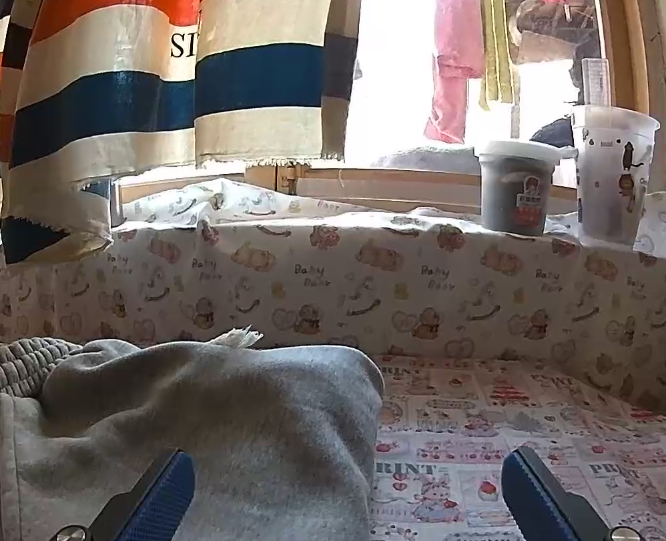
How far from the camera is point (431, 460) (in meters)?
0.259

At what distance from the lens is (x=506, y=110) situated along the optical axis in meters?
0.981

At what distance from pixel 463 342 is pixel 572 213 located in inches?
9.56

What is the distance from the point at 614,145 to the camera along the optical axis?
0.354 meters

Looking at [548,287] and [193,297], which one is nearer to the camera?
[548,287]

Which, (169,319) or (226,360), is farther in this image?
(169,319)

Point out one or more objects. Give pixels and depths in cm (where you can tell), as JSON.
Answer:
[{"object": "printed mattress", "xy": [582, 487]}, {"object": "striped curtain", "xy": [187, 39], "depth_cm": 42.6}, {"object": "padded printed backrest", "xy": [348, 282], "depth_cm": 43.6}]

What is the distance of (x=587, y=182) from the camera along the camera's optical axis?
39.6cm

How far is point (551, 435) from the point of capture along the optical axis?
11.05 inches

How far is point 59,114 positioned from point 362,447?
16.16 inches

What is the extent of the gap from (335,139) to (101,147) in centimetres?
22.3

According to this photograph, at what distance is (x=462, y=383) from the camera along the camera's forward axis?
382mm

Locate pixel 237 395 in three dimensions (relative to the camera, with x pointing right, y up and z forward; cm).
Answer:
(-5.1, -6.4, 20.3)

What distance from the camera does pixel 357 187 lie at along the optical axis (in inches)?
22.34

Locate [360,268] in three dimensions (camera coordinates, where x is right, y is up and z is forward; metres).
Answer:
(0.029, 0.002, 0.431)

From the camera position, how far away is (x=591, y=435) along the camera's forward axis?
0.915ft

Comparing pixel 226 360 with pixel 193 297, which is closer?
pixel 226 360

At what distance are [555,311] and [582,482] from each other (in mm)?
235
